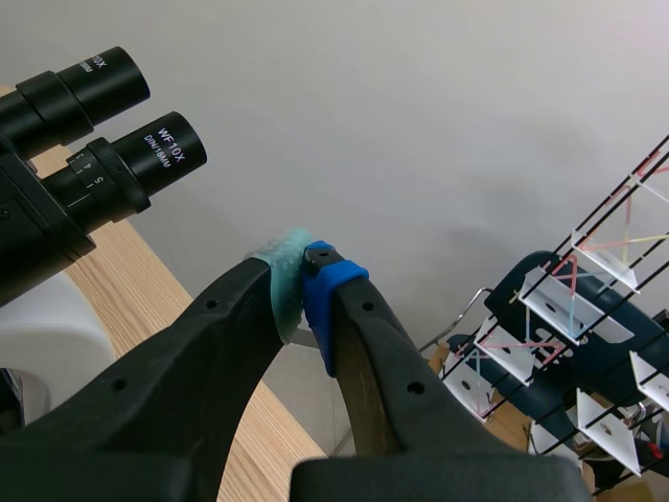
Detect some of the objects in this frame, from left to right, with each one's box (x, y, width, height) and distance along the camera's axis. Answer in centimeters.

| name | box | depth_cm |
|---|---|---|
| cardboard box | [429, 344, 223, 158] | 108.3 |
| black wire rack | [440, 136, 229, 359] | 87.4 |
| white plastic bracket | [444, 353, 49, 71] | 108.9 |
| dark blue chair | [447, 335, 127, 104] | 115.2 |
| white plastic bracket | [475, 318, 60, 68] | 101.3 |
| dark blue chair | [485, 251, 184, 155] | 104.7 |
| white plastic bracket | [520, 268, 113, 77] | 91.6 |
| white plastic bracket | [528, 420, 54, 50] | 108.8 |
| white plastic bracket | [572, 230, 67, 63] | 84.1 |
| white plastic bracket | [577, 389, 64, 87] | 96.8 |

